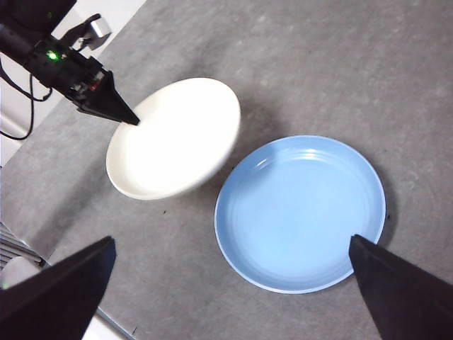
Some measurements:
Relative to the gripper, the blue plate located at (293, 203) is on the right.
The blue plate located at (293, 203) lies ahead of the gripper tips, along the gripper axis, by 25 cm.
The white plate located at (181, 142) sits 33 cm from the gripper's fingertips.
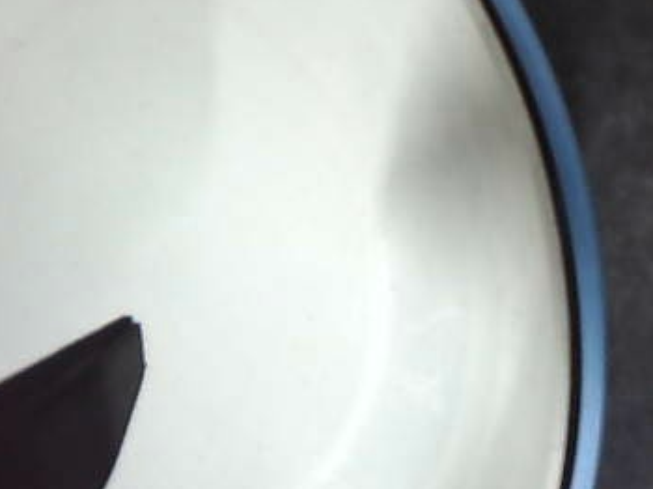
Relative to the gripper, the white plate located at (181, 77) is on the left.
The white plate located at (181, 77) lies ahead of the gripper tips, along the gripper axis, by 6 cm.
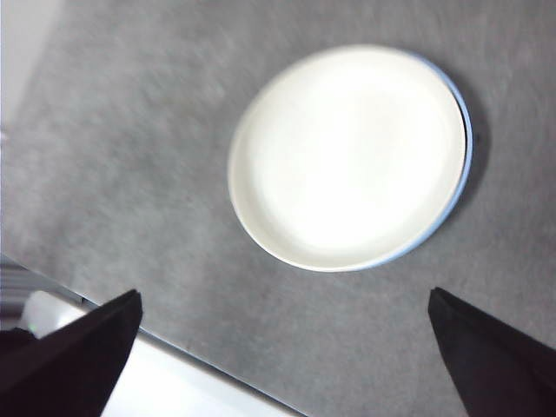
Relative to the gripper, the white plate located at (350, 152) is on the right.
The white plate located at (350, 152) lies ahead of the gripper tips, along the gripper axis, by 24 cm.
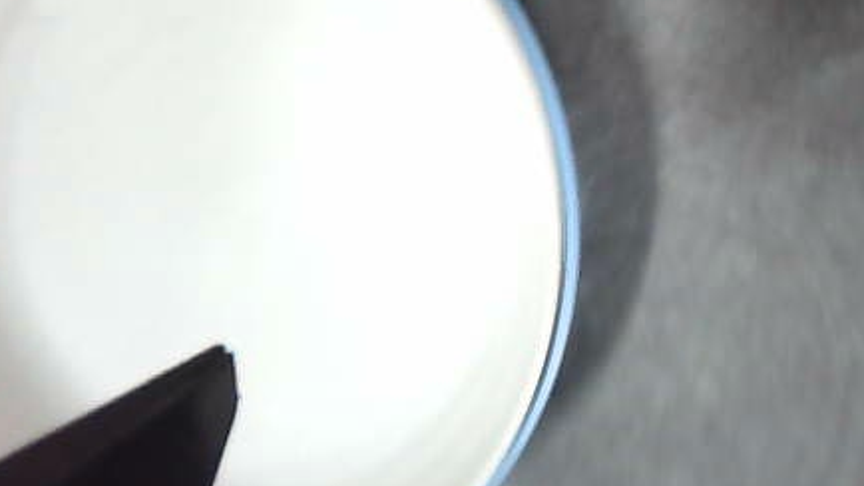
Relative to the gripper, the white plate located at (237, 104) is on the left.
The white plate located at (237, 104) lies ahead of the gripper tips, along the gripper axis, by 13 cm.
